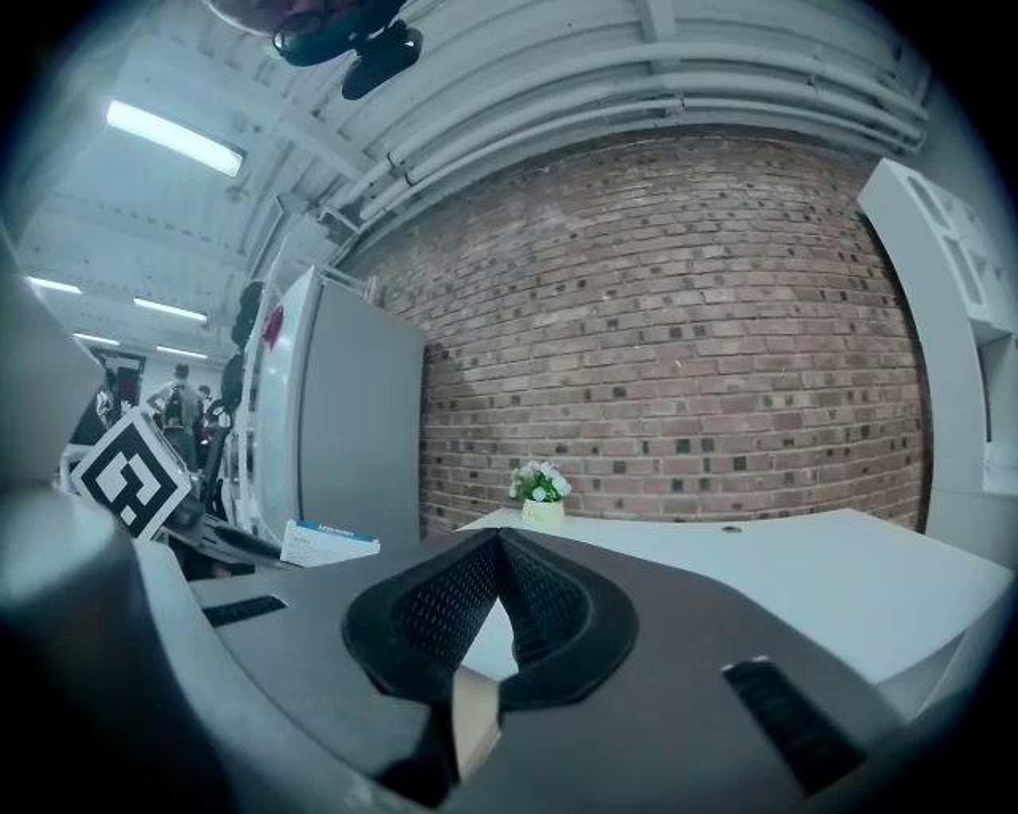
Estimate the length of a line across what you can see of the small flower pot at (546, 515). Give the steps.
Actual size ~ 11.9 cm
Opposite edges: (522, 512), (563, 514)
Size in pixels = sqrt((563 - 522)**2 + (514 - 512)**2) = 41 px
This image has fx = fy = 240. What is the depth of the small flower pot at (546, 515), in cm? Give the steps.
Distance from the camera = focal length * actual size / size in pixels = 240 * 11.9 / 41 = 69.7 cm
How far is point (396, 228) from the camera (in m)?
1.36
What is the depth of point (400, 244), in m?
1.30
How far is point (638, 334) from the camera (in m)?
0.70
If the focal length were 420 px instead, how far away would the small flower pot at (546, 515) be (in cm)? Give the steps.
Distance from the camera = focal length * actual size / size in pixels = 420 * 11.9 / 41 = 121.9 cm
